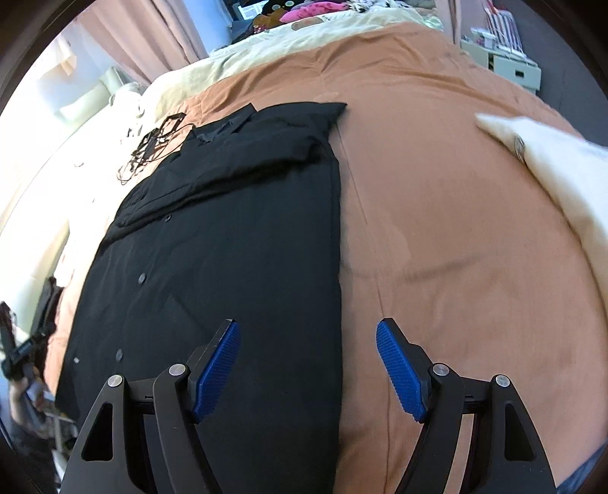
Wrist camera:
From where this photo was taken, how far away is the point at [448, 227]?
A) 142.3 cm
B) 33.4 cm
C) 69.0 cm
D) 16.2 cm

D

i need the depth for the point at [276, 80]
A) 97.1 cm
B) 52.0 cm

B

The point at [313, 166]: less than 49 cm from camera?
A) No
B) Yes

B

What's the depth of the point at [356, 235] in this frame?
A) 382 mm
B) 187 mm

B

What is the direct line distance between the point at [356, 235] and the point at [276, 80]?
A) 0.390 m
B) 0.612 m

B

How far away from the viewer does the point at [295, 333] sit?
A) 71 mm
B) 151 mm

B

